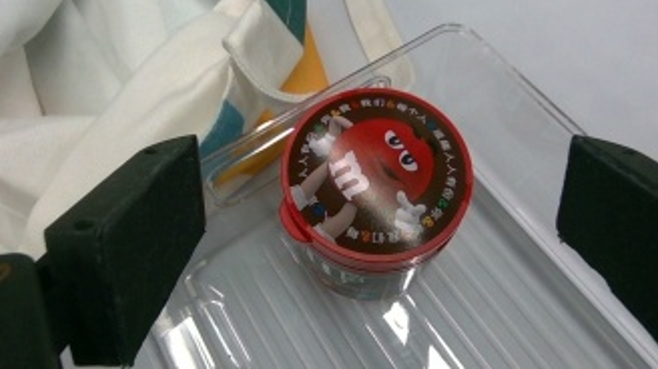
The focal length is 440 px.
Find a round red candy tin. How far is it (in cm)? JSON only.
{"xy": [376, 173], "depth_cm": 14.4}
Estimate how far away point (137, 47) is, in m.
0.269
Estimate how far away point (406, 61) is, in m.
0.266
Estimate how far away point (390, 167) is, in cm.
14.5
